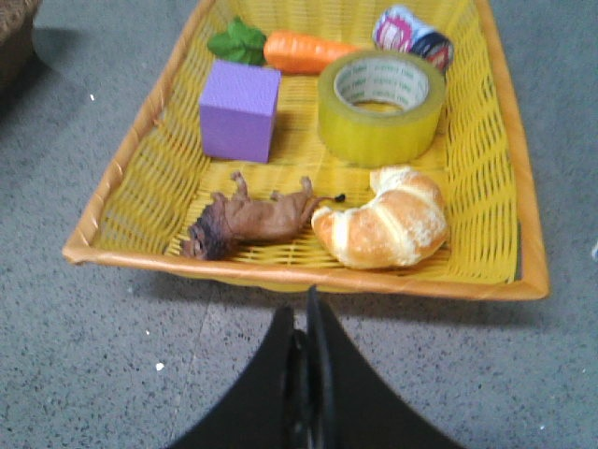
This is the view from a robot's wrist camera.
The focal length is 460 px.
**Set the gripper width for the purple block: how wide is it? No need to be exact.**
around 6cm

